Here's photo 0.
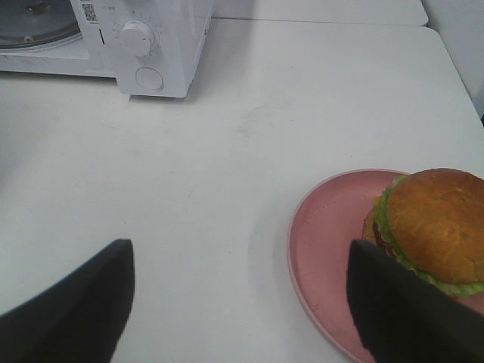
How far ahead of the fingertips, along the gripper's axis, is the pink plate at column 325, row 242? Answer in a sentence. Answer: Projected onto the approach axis, the distance from the fingertips to the pink plate at column 325, row 242 comes to 22.7 centimetres.
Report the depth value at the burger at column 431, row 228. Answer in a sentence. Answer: The range from the camera to the burger at column 431, row 228 is 33.8 centimetres.
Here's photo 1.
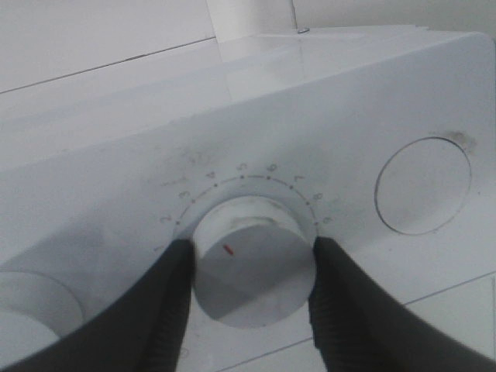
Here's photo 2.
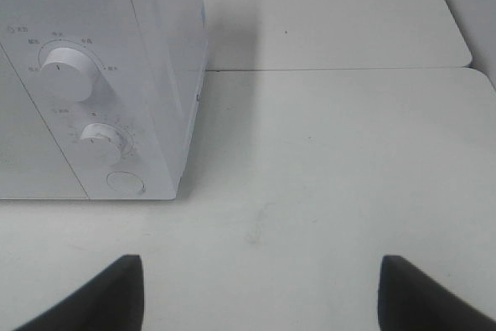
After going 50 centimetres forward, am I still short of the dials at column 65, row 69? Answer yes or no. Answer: No.
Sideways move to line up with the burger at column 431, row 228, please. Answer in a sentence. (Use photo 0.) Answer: Relative to the jaws, the side-to-side position of the burger at column 431, row 228 is 17.1 centimetres to the right.
